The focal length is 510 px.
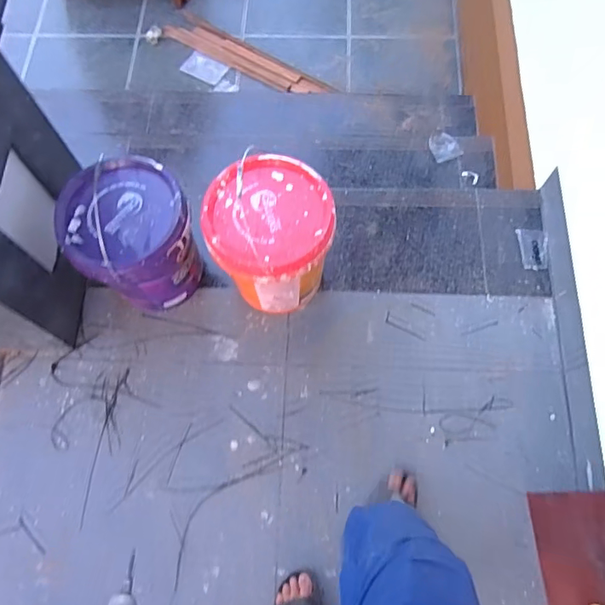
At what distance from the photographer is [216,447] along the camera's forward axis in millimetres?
1341

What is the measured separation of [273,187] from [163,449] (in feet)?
2.413

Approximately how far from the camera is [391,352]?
1419 millimetres

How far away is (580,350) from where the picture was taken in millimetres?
1370

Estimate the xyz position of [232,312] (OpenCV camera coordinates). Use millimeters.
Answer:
(-202, 28, 1469)

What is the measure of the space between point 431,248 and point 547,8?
89.6cm

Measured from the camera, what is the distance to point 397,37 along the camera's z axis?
226.4 centimetres

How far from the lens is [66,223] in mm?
1204

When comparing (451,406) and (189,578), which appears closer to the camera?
(189,578)

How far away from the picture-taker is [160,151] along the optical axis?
72.49 inches

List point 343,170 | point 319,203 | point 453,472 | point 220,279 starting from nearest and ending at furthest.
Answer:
point 319,203 → point 453,472 → point 220,279 → point 343,170

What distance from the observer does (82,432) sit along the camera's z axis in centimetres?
136.2

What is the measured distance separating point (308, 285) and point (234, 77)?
4.468 feet

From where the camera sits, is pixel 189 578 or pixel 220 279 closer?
pixel 189 578

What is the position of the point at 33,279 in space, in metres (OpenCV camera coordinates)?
(-0.657, -0.057, 1.250)

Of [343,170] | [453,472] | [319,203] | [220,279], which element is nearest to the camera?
[319,203]

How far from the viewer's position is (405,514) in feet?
2.714

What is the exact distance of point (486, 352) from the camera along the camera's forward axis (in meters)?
1.403

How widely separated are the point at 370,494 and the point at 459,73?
1819 mm

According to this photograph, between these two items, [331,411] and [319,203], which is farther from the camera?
[331,411]

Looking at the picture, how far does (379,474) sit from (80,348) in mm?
888

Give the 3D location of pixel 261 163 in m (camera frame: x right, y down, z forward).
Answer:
(-0.099, -0.334, 1.228)

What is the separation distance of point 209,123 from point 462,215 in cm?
111.7
